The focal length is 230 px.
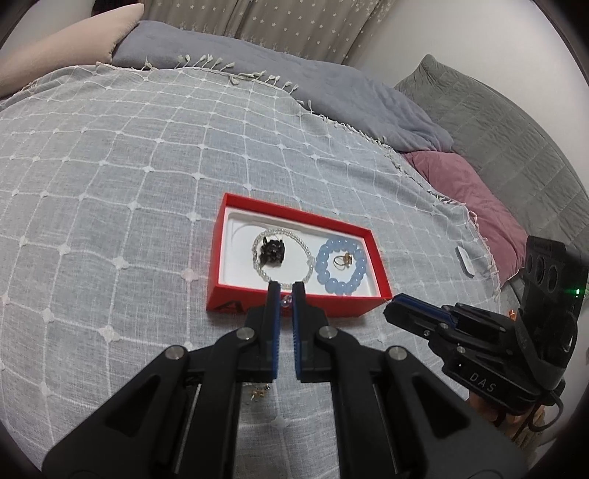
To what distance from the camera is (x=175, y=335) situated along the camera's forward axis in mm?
160

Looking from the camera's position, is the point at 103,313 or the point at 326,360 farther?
the point at 103,313

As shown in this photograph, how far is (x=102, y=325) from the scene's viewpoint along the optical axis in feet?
0.430

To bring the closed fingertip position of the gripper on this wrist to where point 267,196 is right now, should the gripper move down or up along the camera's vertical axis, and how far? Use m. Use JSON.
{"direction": "up", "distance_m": 0.083}

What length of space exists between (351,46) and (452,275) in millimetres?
2340

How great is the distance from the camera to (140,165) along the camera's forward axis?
0.807ft

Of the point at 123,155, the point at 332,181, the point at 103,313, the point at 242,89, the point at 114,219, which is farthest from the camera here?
the point at 242,89

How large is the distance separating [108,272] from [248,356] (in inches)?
6.84

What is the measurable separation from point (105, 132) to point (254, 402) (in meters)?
0.410

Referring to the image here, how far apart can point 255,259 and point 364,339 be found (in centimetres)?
15.8

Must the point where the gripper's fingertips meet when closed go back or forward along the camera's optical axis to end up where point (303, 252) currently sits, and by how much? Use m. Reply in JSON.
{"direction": "forward", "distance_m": 0.096}

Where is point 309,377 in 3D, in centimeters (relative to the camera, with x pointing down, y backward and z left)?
(4.9, -6.6, -0.8)

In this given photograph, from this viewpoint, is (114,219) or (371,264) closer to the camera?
(114,219)

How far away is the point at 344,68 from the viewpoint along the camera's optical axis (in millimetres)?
1009

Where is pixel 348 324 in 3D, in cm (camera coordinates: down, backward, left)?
(10.4, -23.7, -7.2)

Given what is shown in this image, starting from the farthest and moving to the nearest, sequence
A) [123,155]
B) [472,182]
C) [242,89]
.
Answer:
[472,182] > [242,89] > [123,155]

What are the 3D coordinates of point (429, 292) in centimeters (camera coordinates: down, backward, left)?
(10.7, -33.5, -25.8)

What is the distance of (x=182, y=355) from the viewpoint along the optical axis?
0.064 m

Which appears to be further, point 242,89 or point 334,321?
point 242,89

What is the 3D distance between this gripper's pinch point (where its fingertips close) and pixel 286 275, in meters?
0.071

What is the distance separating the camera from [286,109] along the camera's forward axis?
54.9 centimetres

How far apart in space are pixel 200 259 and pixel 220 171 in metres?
0.140

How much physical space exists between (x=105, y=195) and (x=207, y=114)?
0.272 meters

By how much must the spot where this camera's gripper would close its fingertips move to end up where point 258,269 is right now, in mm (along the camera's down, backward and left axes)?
(-3, -60, 23)

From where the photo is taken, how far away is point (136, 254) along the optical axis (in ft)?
0.603

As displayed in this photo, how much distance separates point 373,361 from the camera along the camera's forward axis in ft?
0.207

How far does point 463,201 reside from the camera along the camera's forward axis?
2.032ft
